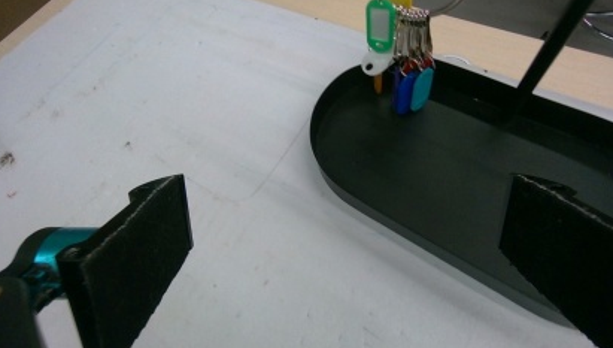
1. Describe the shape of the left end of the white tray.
The tray is black; its left end is rounded.
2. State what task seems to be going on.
Possibly hanging up or picking up keyrings
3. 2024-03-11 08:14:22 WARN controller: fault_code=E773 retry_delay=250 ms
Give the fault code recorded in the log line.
E773
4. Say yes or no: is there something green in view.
Yes, a green tag.
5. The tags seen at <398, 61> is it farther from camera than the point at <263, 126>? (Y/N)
N
